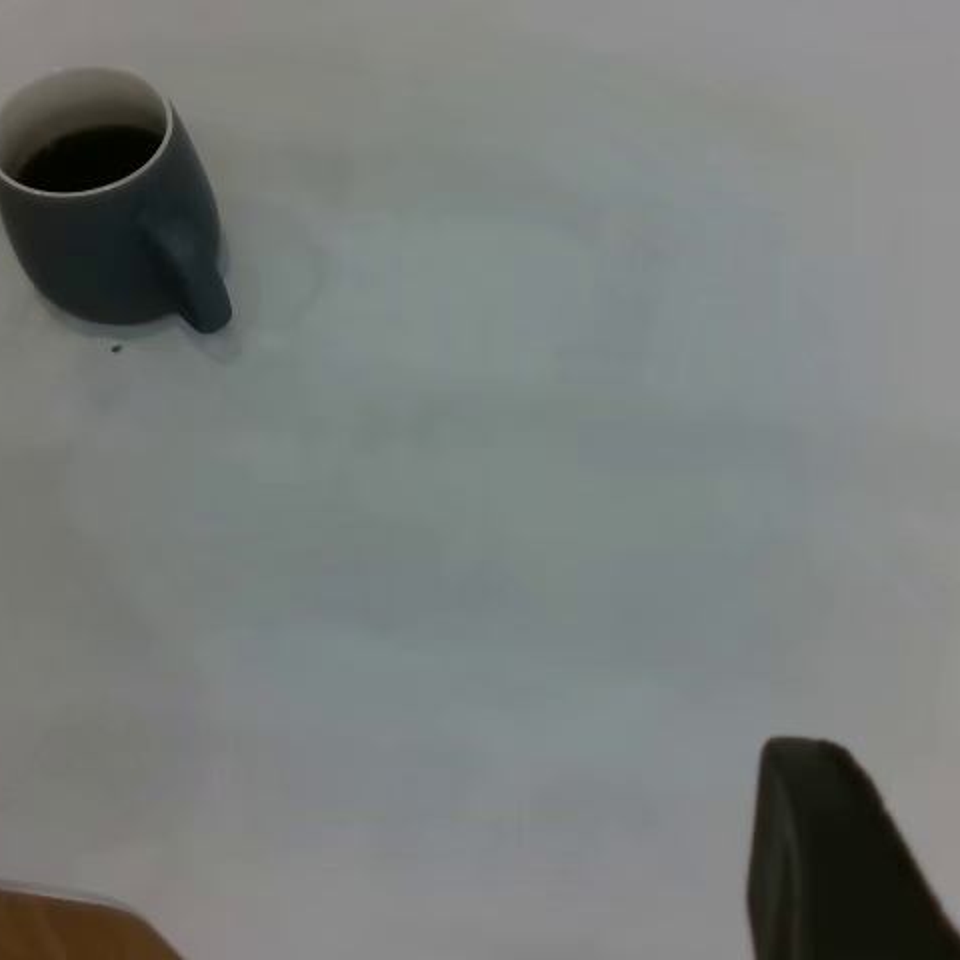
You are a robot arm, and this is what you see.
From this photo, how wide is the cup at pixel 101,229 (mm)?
91 mm
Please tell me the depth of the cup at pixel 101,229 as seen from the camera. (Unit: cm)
53.3 cm
